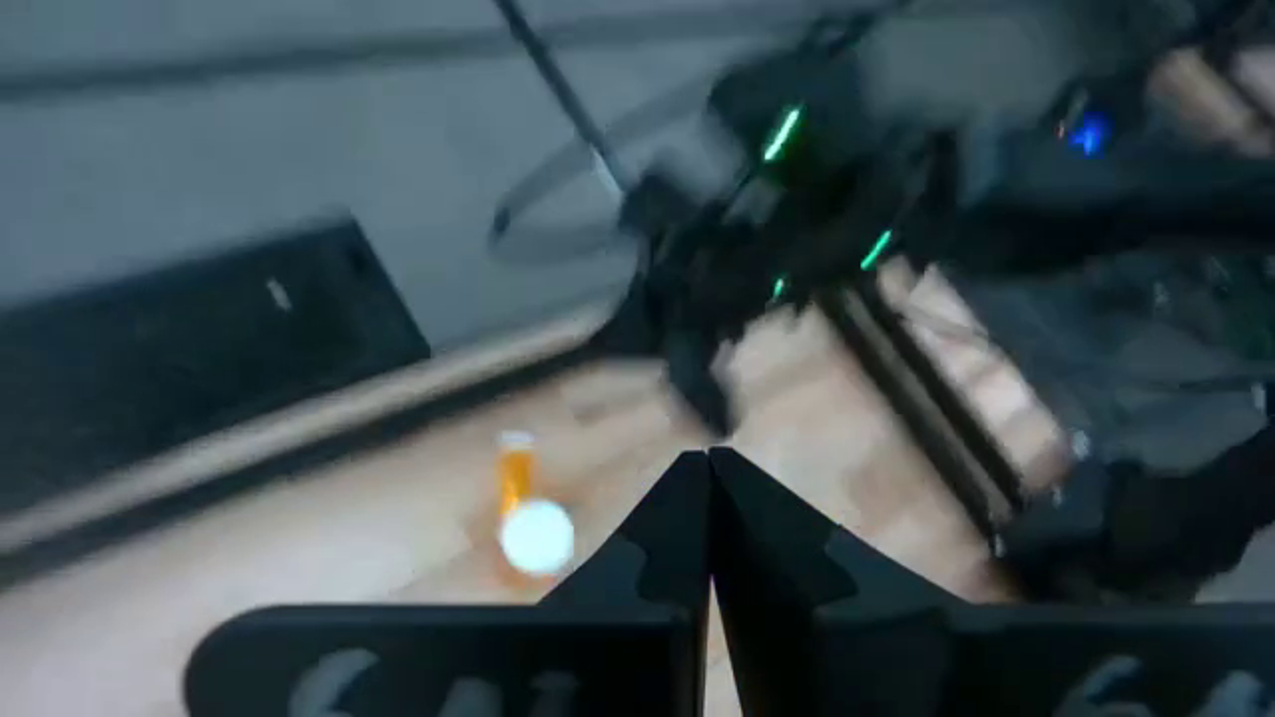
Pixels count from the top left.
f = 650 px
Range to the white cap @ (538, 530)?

434 millimeters

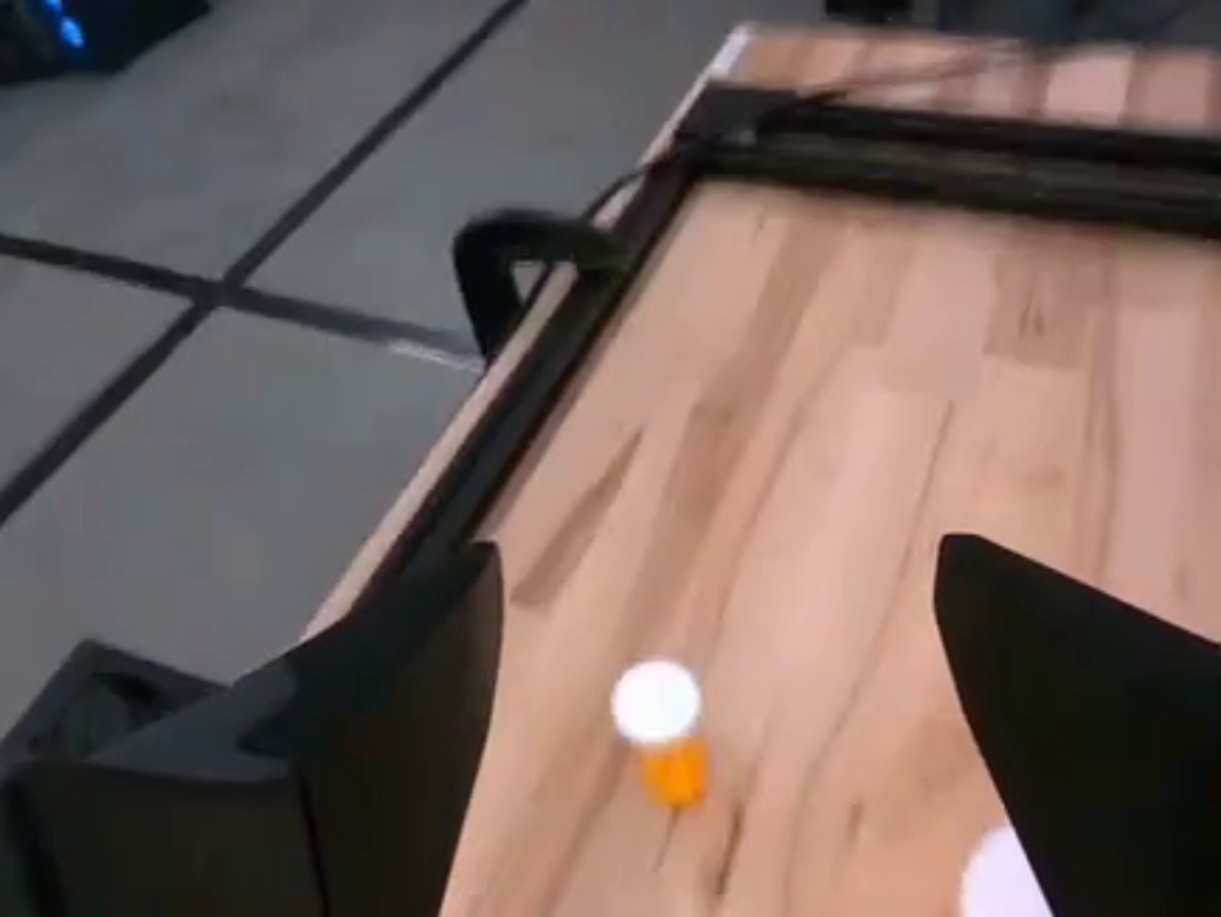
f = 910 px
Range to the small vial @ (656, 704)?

267 millimeters

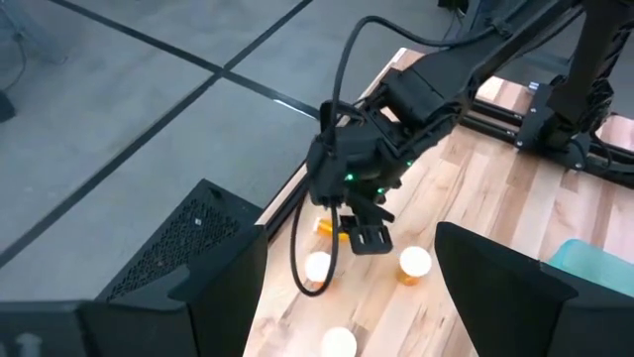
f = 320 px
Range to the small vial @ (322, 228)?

578 millimeters

